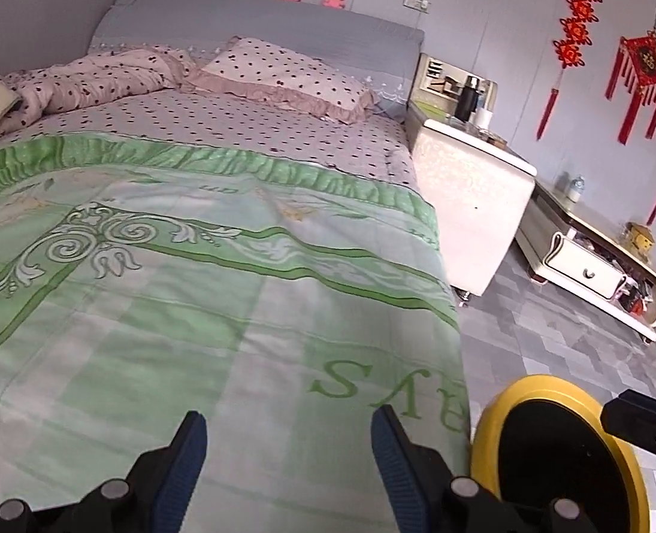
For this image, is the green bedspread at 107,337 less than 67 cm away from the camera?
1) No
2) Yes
2)
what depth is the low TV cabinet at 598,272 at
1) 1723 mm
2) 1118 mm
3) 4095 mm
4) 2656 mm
1)
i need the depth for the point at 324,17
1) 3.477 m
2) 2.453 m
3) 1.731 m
3)
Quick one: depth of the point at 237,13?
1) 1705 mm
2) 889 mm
1)
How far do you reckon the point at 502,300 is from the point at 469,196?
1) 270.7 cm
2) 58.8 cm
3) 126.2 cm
2)
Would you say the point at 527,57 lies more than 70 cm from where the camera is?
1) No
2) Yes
2)
